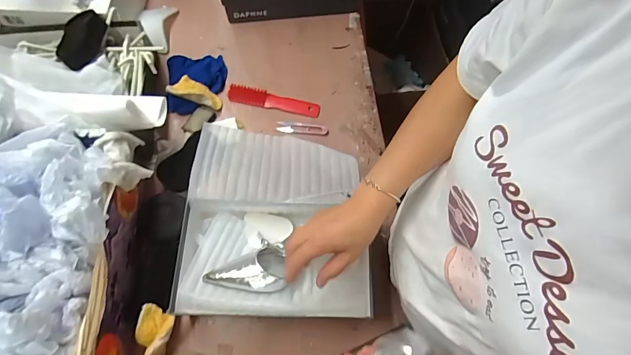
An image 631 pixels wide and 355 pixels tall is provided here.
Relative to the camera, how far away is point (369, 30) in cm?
128.0

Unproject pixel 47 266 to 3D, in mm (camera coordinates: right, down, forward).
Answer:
(-347, 115, 463)

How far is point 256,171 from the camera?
2.008 feet

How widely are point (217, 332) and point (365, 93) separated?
1.749 feet

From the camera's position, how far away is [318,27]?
0.807 m

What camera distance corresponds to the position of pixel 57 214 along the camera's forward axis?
1.430 feet

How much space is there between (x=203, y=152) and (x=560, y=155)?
522 millimetres

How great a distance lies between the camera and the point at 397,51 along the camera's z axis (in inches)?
54.25

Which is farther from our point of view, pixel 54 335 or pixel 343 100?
pixel 343 100

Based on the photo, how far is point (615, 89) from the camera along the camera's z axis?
195mm

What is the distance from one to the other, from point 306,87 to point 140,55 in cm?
31.4

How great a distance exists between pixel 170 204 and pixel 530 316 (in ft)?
1.816

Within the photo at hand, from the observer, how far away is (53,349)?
418 millimetres

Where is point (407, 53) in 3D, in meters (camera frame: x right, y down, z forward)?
(0.362, -0.487, 1.385)

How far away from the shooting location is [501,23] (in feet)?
0.927

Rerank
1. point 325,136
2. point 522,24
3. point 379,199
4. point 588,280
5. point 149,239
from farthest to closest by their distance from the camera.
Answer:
point 325,136 → point 149,239 → point 379,199 → point 522,24 → point 588,280

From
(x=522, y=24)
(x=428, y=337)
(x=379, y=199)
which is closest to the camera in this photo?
(x=522, y=24)

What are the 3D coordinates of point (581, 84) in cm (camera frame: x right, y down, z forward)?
(16.0, -5.6, 21.0)

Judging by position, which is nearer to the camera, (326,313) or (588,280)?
(588,280)

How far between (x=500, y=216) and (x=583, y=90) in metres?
0.098

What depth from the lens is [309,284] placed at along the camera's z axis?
58.8 cm

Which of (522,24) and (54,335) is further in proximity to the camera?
(54,335)

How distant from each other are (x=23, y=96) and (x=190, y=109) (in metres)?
0.259
